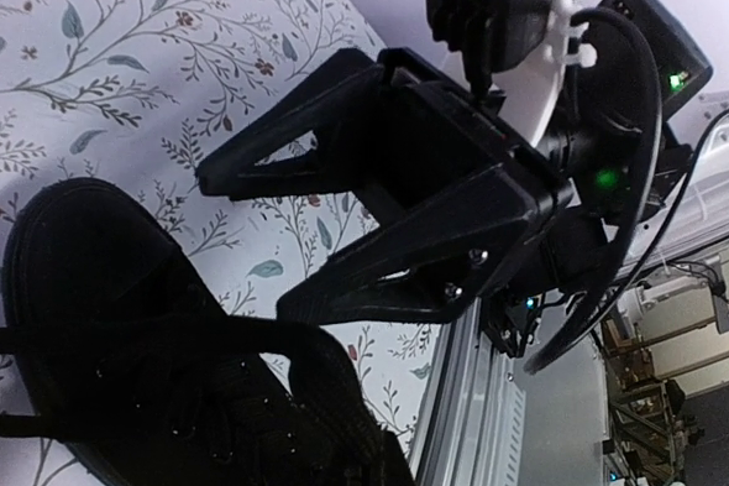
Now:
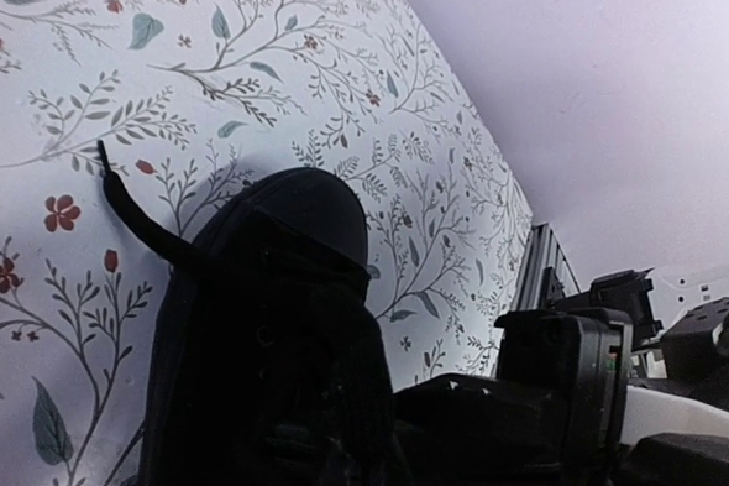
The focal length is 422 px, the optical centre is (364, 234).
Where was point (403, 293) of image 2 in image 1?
hidden
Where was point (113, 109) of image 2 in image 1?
out of view
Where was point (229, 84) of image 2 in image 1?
[82, 90]
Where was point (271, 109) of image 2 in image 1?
[134, 106]
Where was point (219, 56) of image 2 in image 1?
[70, 59]
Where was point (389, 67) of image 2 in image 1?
[286, 29]
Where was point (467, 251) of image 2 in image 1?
hidden
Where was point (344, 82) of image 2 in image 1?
[226, 56]
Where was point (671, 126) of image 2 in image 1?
hidden
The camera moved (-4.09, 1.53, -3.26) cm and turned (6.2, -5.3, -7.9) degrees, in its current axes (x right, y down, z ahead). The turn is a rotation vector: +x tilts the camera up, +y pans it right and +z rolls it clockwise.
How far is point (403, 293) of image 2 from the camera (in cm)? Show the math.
Same point in image 1: hidden, so can't triangulate
Estimated depth ≈ 29.3 cm
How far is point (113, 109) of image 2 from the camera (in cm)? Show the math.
Same point in image 1: out of view, so can't triangulate
Estimated depth ≈ 17.2 cm
